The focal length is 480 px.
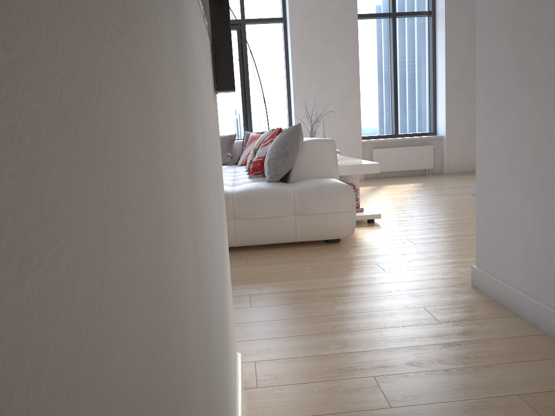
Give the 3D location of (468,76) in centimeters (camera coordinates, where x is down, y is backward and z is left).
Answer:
(-198, -722, -287)

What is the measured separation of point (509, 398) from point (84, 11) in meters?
1.53

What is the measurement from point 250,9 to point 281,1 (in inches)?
18.8

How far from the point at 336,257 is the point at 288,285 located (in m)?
0.59

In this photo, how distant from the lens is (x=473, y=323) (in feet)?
6.23

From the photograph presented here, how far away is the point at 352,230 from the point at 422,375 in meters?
1.81

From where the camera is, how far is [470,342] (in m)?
1.74

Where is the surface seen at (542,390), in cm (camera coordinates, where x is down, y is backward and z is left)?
(53, -140, -77)

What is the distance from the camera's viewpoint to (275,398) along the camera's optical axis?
145cm

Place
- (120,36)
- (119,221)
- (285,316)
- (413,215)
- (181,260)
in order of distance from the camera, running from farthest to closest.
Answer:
1. (413,215)
2. (285,316)
3. (181,260)
4. (120,36)
5. (119,221)

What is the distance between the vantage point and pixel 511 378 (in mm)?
1478

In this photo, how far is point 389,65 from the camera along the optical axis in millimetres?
7560

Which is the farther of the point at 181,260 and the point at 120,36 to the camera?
the point at 181,260

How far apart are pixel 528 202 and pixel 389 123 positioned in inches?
238

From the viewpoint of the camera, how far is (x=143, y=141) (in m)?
0.28

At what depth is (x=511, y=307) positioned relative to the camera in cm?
200

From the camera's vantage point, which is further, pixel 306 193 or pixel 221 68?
pixel 306 193

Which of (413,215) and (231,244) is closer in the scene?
(231,244)

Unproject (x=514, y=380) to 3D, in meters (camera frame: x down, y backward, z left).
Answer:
(0.53, -1.47, -0.72)

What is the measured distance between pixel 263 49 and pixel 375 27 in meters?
1.77

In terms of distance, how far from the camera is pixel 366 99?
25.0ft

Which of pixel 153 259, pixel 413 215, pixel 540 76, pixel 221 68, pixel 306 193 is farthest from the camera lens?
pixel 413 215

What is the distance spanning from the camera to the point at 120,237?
21cm
